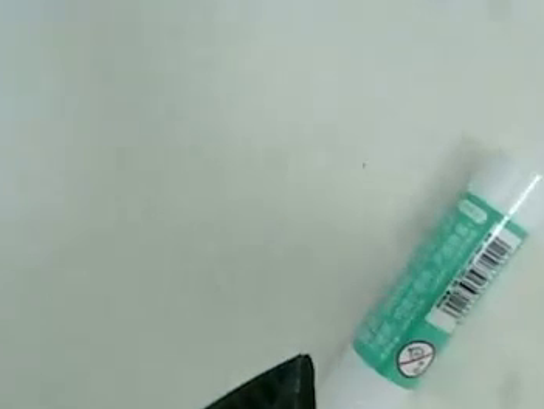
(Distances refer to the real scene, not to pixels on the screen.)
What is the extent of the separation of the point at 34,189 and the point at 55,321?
0.136ft

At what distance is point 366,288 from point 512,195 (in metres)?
0.046

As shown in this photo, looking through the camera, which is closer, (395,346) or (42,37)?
(395,346)

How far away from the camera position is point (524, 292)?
6.76 inches

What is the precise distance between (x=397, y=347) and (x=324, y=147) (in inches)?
2.32

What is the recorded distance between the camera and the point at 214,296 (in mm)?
204

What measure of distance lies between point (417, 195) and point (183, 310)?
76 millimetres

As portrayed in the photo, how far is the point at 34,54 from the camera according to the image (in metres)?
0.233

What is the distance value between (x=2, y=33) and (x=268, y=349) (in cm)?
13.2

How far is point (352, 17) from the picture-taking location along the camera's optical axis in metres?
0.195

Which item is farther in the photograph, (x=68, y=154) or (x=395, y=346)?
(x=68, y=154)

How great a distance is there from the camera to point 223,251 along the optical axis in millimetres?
204

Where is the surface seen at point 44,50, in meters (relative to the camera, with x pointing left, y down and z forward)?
(0.069, -0.047, 0.232)

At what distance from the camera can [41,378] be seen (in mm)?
224

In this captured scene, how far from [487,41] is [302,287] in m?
0.082

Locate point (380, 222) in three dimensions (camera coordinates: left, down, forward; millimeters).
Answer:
(-29, 5, 187)

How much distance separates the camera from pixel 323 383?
19.0 centimetres

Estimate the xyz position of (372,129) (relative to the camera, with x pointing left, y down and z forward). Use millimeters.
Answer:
(-27, -20, 190)

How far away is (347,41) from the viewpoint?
0.195m

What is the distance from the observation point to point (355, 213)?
19.0cm
